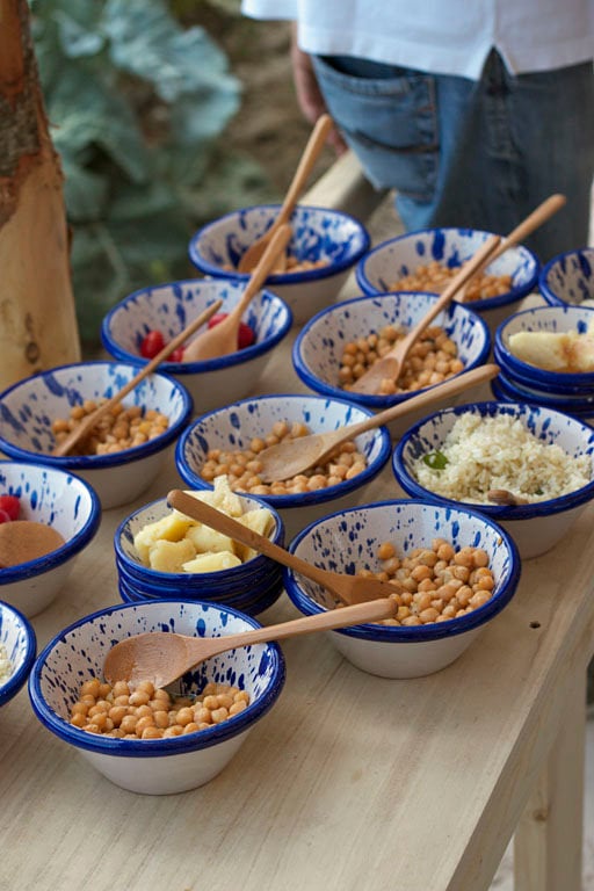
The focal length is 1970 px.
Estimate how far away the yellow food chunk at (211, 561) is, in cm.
131.3
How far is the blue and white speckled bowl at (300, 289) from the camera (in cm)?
176.4
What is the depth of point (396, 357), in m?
1.547
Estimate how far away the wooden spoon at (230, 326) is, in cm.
158.8
